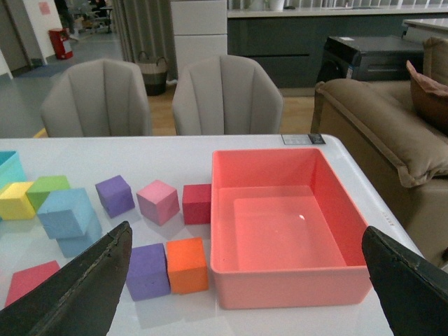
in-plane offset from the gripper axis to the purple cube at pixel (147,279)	12.5 cm to the left, then 28.2 cm down.
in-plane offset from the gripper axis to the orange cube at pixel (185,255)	7.0 cm to the left, then 26.8 cm down.
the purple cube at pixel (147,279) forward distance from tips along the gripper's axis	20.5 cm.
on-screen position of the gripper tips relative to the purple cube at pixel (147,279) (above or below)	Above.
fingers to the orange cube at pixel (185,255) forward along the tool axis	24.1 cm.
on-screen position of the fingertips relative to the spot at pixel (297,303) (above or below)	Above.
